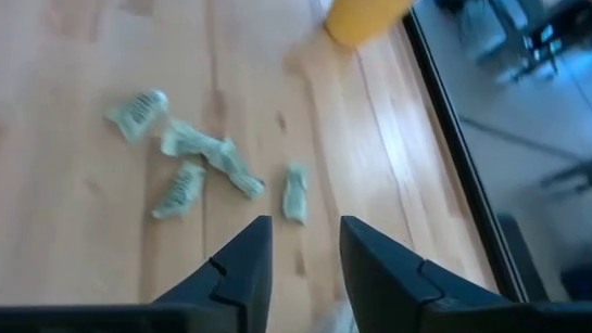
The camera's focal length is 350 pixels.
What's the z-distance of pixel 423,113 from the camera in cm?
about 51.7cm
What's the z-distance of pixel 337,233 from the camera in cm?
about 33.1cm
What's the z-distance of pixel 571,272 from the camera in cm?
about 221.9cm
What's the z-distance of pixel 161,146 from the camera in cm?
about 27.5cm
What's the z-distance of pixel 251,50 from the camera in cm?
about 38.3cm
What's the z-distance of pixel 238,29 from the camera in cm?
about 38.7cm
